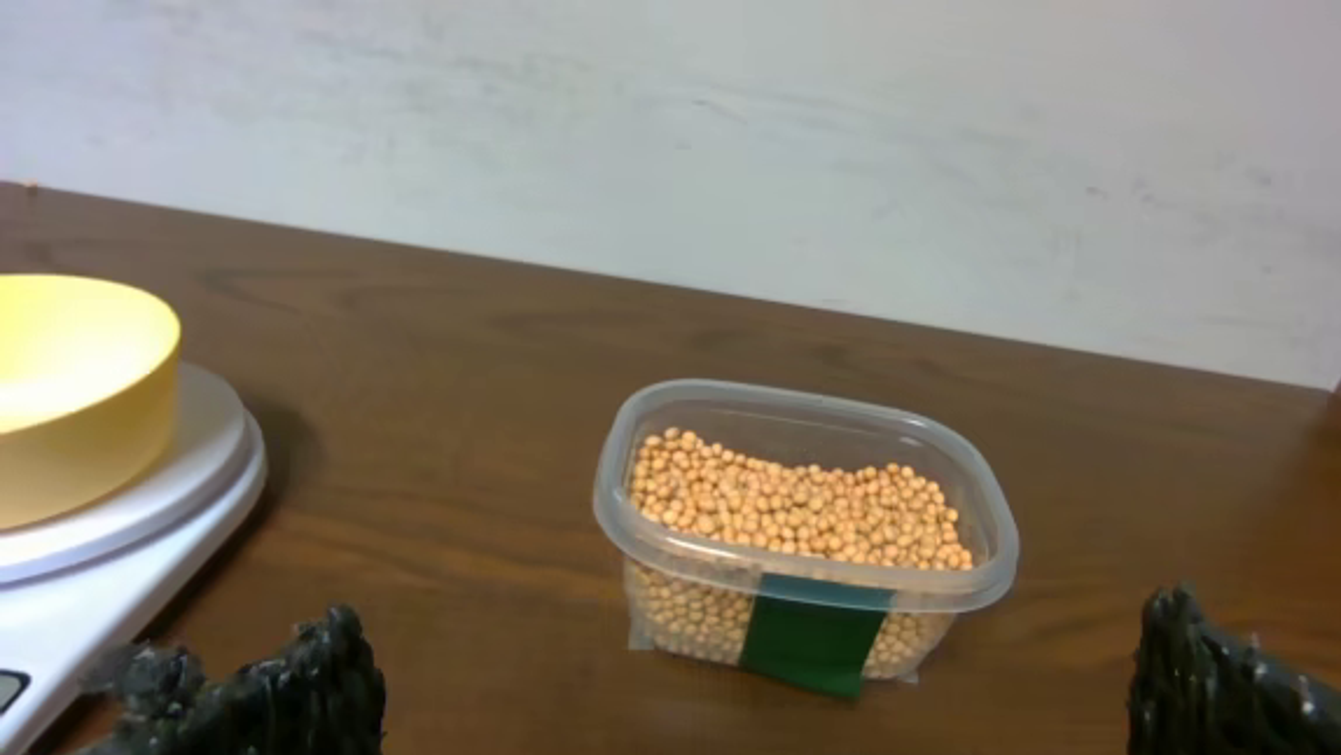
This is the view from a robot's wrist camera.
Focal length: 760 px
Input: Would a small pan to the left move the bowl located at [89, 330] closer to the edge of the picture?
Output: no
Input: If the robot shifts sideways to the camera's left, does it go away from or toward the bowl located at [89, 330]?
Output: toward
